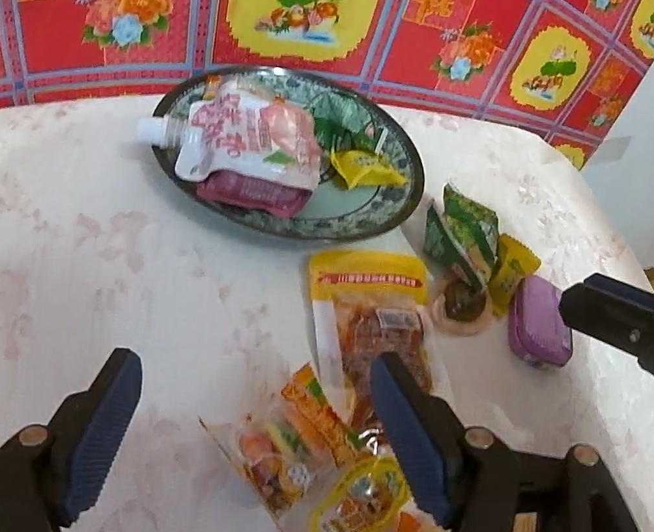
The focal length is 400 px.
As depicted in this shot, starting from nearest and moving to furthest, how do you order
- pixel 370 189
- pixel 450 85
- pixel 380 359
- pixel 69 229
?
pixel 380 359
pixel 69 229
pixel 370 189
pixel 450 85

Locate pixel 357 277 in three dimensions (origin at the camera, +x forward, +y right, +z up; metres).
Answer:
(0.202, 0.015, -0.006)

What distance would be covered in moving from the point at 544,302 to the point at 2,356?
295 mm

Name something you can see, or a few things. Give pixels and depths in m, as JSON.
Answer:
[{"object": "maroon pkt", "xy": [254, 193], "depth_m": 0.194}, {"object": "table", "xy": [10, 263], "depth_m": 0.151}]

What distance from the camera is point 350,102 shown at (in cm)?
24.2

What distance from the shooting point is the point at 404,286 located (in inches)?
8.19

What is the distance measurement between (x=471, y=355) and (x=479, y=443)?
5.45 inches

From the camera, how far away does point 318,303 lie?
19.0cm

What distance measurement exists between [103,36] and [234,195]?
17.3 centimetres

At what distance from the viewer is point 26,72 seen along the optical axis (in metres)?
0.213

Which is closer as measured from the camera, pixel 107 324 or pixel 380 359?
pixel 380 359

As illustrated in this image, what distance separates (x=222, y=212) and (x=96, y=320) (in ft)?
0.255

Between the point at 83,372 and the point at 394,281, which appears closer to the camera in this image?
the point at 83,372

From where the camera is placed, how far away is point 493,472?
2.67 inches

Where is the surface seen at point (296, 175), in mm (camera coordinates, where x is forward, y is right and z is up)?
(192, -14, 45)

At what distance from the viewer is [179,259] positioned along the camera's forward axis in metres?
0.185

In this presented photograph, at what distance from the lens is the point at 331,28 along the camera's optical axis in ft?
0.901

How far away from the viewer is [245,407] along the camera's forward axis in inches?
6.16
